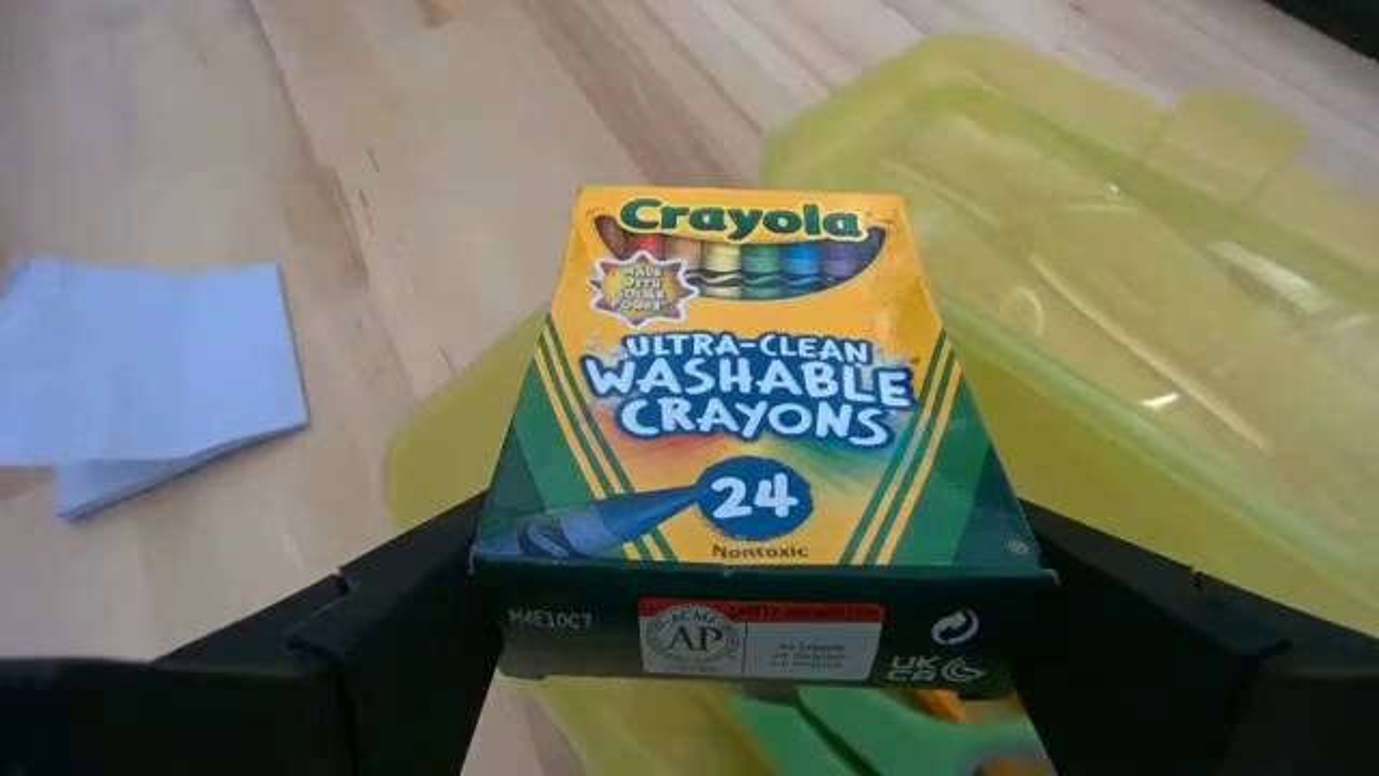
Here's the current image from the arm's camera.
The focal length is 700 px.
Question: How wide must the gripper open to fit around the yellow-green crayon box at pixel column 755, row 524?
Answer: ~6.1cm.

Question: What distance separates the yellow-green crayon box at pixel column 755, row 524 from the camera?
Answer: ~8.0cm.

